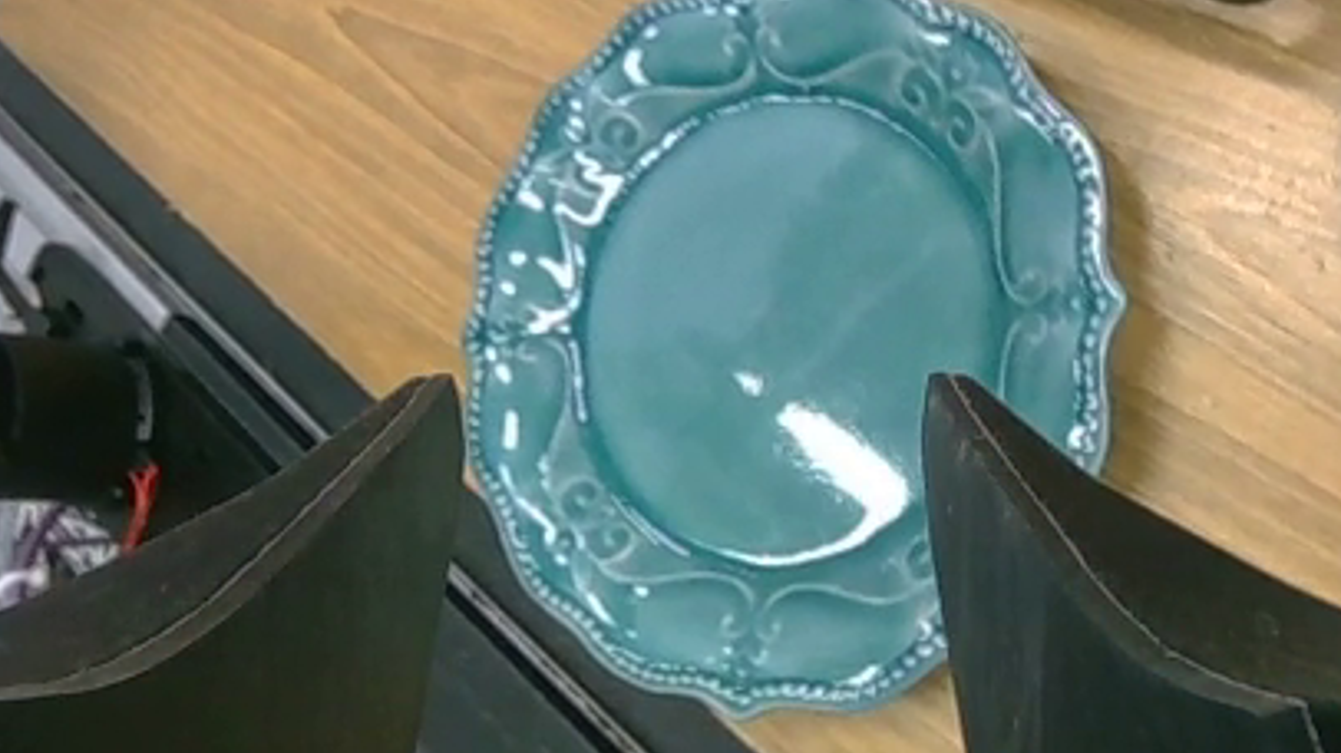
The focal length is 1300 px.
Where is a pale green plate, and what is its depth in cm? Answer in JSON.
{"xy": [807, 196], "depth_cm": 36.7}
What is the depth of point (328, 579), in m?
0.10
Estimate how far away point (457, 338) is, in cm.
43.8
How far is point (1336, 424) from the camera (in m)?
0.29
